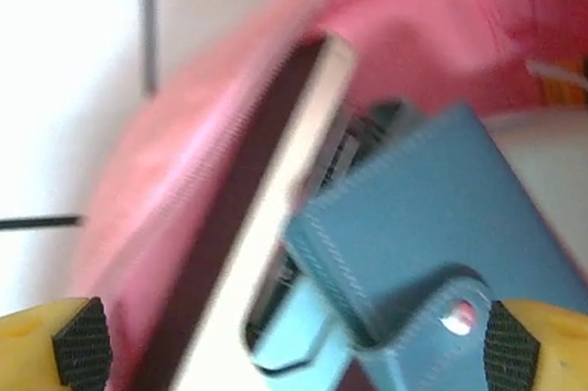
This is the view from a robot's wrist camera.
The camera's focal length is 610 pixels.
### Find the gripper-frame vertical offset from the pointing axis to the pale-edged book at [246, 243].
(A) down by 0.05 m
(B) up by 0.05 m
A

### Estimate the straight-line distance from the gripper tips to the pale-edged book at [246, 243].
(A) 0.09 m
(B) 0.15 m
A

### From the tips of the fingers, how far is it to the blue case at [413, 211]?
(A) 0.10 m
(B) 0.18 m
A

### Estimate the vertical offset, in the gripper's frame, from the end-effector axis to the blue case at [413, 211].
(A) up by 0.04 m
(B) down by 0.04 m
B

